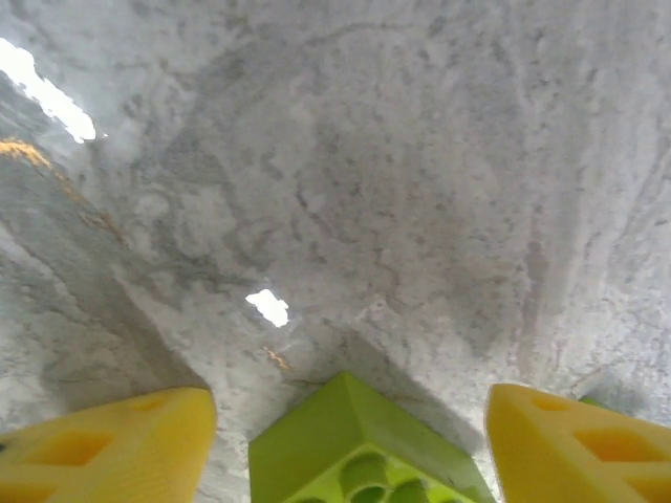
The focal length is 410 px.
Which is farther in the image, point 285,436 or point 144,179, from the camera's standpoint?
point 285,436

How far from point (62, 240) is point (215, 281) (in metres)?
0.025

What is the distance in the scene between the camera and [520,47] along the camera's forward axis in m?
0.066

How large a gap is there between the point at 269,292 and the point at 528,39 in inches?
2.45

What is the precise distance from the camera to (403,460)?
0.278 ft

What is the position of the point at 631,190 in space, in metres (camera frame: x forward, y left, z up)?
(0.087, -0.062, 0.013)

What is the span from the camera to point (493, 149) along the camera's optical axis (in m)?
0.074

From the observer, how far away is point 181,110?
5.9 centimetres

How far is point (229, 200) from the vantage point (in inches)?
2.66

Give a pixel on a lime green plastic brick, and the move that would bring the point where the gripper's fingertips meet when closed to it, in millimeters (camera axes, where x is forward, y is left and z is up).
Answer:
(346, 445), offset (-13, 0, -3)

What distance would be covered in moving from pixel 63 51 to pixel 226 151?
0.024 m

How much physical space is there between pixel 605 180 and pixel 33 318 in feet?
0.365

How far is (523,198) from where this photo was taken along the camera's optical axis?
0.267ft

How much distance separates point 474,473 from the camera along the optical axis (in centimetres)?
11.4

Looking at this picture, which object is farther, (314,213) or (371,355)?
(371,355)

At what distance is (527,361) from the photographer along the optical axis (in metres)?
0.108

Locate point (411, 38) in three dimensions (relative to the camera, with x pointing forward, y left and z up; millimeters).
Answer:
(62, -11, 32)
